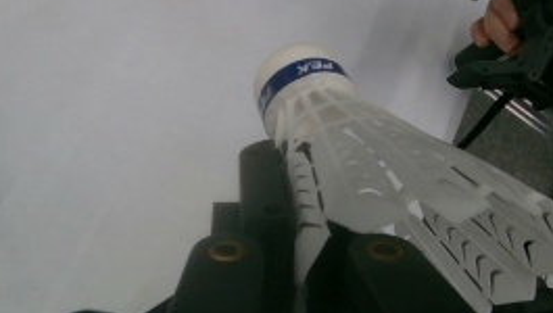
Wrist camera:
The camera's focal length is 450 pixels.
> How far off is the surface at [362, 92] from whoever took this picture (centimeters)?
39.1 centimeters
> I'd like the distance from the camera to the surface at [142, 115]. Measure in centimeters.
31.3 centimeters
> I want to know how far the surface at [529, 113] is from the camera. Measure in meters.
1.436 meters
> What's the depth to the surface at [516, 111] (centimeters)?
141.8 centimeters
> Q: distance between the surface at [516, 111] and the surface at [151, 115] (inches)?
53.9 inches
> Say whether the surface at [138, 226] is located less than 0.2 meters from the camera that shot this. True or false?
false
